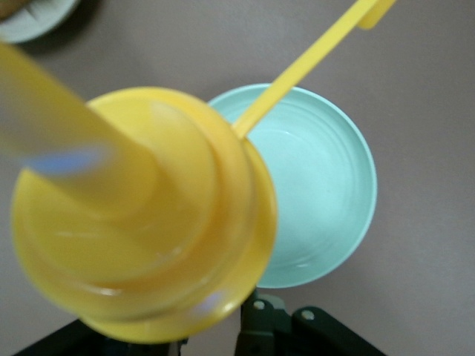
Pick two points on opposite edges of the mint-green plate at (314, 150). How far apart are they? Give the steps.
True span: about 17.7 cm
Opposite edges: (308, 91), (320, 277)
Span in pixels = sqrt((320 - 308)^2 + (277 - 91)^2) = 186 px
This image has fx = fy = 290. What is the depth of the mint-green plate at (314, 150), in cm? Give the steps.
Depth = focal length * true span / span in pixels = 290 * 17.7 / 186 = 27.6 cm
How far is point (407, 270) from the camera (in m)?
0.297
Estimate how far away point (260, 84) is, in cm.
27.8
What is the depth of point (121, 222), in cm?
6.5
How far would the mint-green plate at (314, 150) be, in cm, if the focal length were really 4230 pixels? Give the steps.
Depth = focal length * true span / span in pixels = 4230 * 17.7 / 186 = 402.5 cm
